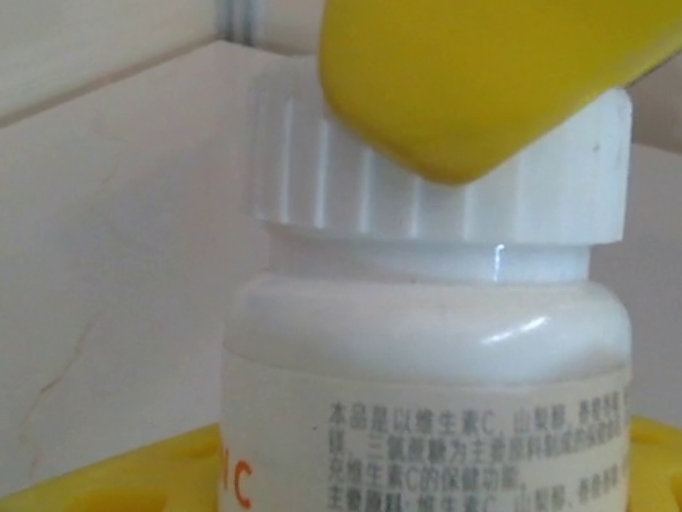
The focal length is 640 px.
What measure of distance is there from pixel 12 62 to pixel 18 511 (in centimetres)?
53.5

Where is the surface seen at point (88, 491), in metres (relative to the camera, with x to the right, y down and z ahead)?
(-0.026, 0.025, 0.072)

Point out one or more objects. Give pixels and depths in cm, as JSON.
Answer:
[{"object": "white pill bottle", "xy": [428, 450], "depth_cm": 5.3}]

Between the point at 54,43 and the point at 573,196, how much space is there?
581mm

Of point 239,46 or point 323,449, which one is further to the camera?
point 239,46

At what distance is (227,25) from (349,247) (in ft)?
2.408

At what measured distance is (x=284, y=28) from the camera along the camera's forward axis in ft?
2.386

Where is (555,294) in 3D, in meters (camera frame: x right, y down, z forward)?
(0.020, 0.004, 0.058)

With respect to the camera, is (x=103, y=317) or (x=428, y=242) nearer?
(x=428, y=242)

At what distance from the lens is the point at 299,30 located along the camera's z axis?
72.0 centimetres

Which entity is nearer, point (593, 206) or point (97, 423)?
point (593, 206)

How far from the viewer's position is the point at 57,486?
0.073 meters

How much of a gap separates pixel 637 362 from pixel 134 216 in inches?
12.23

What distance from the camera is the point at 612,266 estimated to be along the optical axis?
1.309ft

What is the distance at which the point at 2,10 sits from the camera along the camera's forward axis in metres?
0.495

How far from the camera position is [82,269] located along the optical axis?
1.225 feet

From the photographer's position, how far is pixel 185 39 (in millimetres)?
692

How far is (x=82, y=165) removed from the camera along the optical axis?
46.6cm
